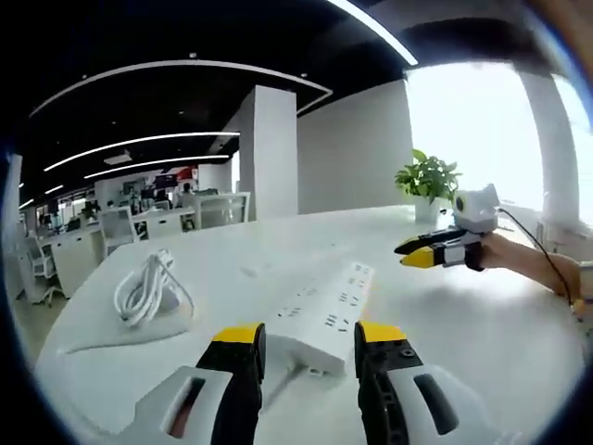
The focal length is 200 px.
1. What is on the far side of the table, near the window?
A green potted plant
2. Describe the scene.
A white table stands in a bright open office with a dark ceiling and linear lights. On it are a white power strip, a bundled white cable and a potted plant, with a gripper's yellow-tipped jaws in the foreground. Another yellow-tipped gripper reaches in from the right, with desks and chairs in the background on the left.
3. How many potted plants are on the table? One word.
One
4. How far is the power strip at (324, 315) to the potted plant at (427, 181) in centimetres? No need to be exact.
83cm
